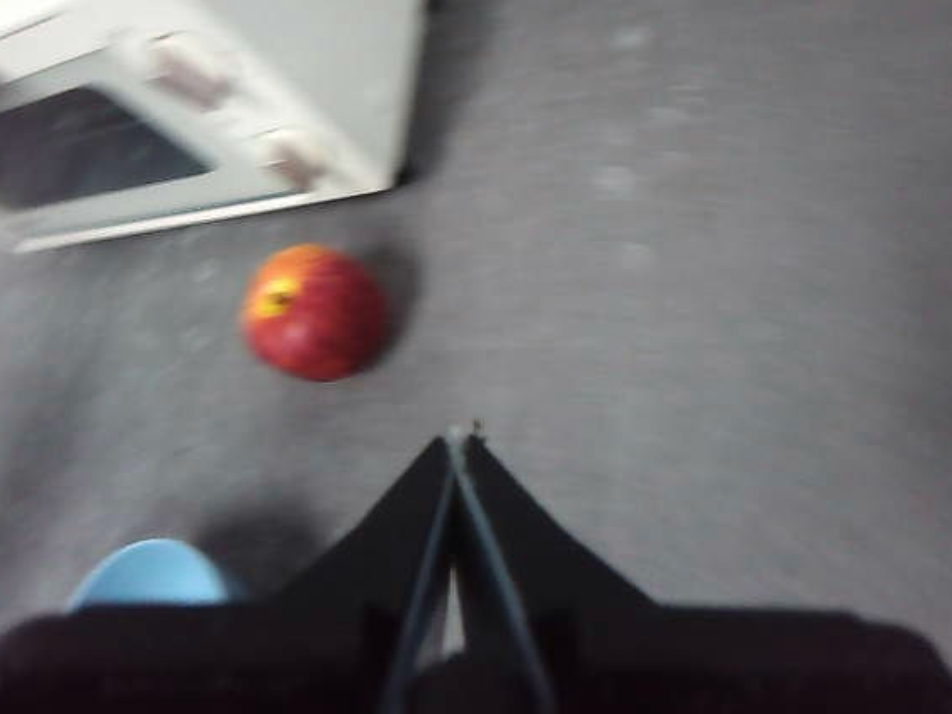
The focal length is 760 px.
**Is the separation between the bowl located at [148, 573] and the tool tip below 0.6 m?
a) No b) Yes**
b

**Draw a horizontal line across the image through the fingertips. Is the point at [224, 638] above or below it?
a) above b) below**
b

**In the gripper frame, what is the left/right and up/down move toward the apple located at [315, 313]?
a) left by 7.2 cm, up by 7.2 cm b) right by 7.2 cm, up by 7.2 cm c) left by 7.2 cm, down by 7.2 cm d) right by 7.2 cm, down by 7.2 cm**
c

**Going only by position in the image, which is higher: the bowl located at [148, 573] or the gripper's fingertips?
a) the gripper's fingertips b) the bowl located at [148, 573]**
a

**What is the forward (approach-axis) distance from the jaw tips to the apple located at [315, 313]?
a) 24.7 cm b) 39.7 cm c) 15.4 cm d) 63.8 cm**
a

